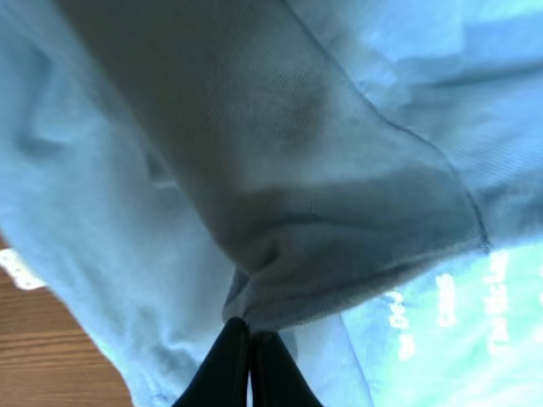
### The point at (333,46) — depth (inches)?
around 4.4 inches

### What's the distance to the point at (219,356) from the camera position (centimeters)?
around 7.1 centimeters

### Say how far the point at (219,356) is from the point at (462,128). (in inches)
around 4.0 inches

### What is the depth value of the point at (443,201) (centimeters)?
around 13.6 centimeters

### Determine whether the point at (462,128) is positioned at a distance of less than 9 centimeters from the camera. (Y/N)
N

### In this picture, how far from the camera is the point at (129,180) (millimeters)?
around 145 millimeters

